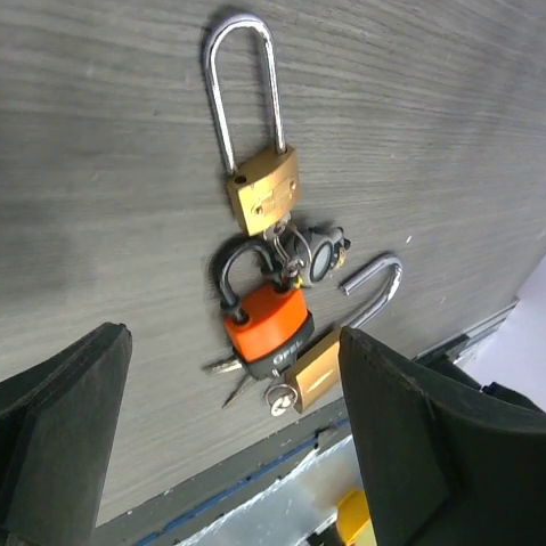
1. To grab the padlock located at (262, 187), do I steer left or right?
Right!
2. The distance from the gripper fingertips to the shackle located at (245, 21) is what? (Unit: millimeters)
Close to 95 mm.
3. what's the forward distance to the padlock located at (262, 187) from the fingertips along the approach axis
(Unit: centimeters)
5.1 cm from the fingertips.
